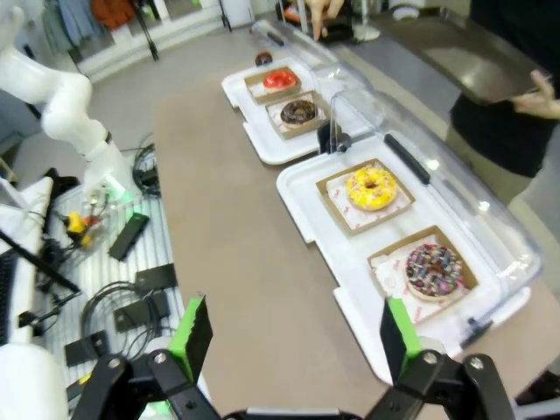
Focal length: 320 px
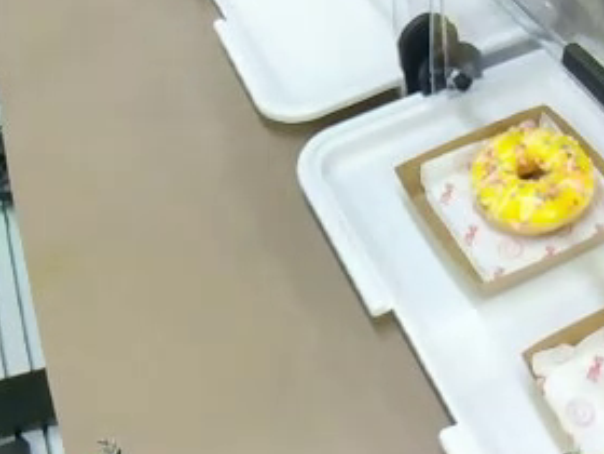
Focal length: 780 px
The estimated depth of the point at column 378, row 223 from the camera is 23.4 in.
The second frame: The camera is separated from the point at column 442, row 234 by 22.6 in.
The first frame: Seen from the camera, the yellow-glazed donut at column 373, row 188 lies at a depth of 22.6 in.
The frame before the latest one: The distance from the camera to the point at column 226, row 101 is 34.1 in.
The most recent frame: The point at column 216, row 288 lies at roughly 23.4 in from the camera.
